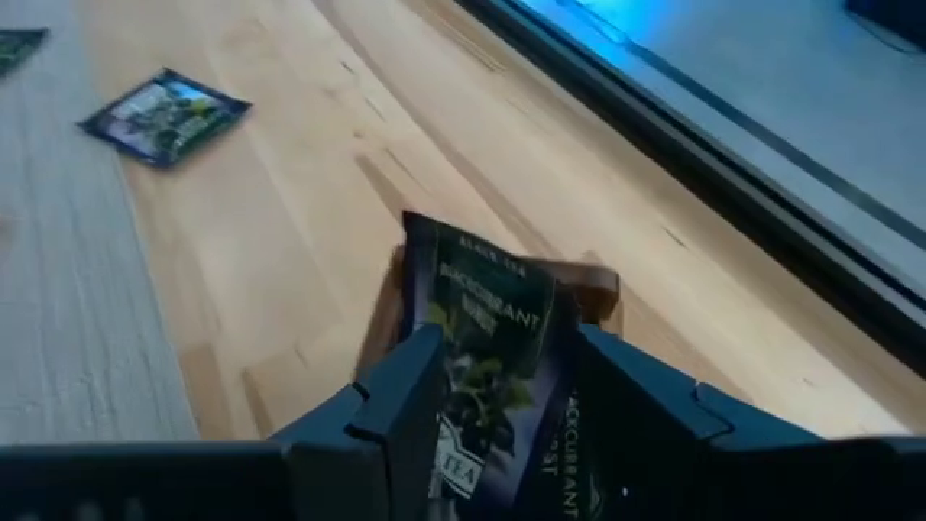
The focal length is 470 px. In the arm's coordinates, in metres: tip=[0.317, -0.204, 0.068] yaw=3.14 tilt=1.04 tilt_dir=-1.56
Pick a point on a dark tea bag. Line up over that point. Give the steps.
Dark tea bag: at (485, 348)
Going straight down, the gripper lands at: (513, 369)
Gap right in the picture ≈ -0.007 m
Gap up in the picture ≈ 0.007 m
Picture right, in the arm's axes = (cos(yaw), sin(yaw)) = (cos(3.14), sin(3.14)) = (-1.000, 0.002)
Picture up, in the arm's axes = (-sin(yaw), cos(yaw)) = (-0.002, -1.000)
Move = gap right × picture right + gap up × picture up = -0.007 × (-1.000, 0.002) + 0.007 × (-0.002, -1.000) = (0.007, -0.007) m
New position = tip + move = (0.317, -0.204) + (0.007, -0.007) = (0.324, -0.211) m
Distance to move = √(0.007² + (-0.007)²) = 0.010 m
Lined up before moving (within 0.02 m)? 0.010 < 0.02, so yes
